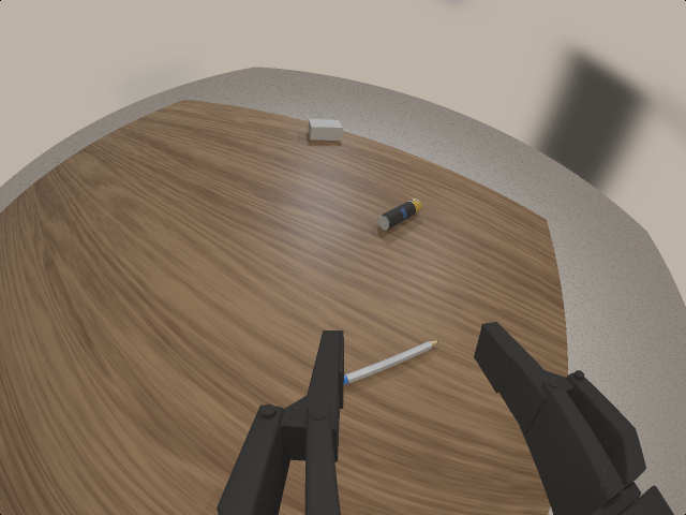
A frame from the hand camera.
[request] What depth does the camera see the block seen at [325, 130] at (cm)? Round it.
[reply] 43 cm
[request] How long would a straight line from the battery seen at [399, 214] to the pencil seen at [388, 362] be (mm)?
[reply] 167 mm
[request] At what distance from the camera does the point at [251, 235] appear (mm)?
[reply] 262 mm
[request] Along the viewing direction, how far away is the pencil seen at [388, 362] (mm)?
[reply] 185 mm
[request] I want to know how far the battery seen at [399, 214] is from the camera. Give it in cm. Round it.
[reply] 29 cm
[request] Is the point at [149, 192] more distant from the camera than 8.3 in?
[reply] Yes
